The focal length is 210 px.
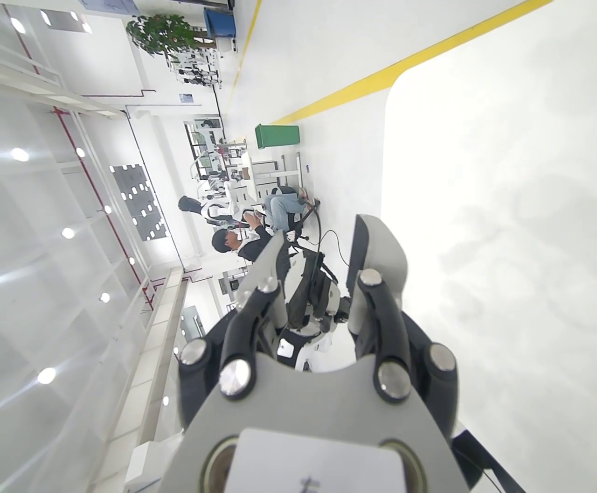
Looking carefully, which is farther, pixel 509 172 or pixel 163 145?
pixel 163 145

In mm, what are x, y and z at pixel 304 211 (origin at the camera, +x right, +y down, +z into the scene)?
(-147, -227, 2526)

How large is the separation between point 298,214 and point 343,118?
4.081 feet

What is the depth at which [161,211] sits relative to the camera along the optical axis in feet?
20.854

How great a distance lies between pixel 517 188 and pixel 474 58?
160 mm

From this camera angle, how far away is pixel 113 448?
4084 millimetres

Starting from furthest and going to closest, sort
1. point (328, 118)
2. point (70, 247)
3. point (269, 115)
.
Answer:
point (70, 247) > point (269, 115) > point (328, 118)

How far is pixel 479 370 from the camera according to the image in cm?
32.4

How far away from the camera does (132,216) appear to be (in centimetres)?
613.7

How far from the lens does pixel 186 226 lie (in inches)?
265.45

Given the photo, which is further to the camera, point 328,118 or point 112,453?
point 112,453

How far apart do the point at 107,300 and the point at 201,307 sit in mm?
2336

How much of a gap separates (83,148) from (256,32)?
18.266ft

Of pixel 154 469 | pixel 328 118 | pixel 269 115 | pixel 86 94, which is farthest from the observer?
pixel 86 94

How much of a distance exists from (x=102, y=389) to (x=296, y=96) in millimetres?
6779

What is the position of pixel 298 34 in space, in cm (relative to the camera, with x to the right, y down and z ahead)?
(-17.1, -183.9, 195.1)

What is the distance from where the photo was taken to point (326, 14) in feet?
5.042

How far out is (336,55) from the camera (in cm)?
152.4

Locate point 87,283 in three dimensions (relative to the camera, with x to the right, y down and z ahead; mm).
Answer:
(-5089, 1166, 4622)

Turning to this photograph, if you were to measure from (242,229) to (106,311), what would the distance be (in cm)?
500.8

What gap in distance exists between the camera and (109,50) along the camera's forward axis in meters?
4.957

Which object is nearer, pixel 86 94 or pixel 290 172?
pixel 290 172

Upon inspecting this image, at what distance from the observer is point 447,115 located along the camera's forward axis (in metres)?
0.286
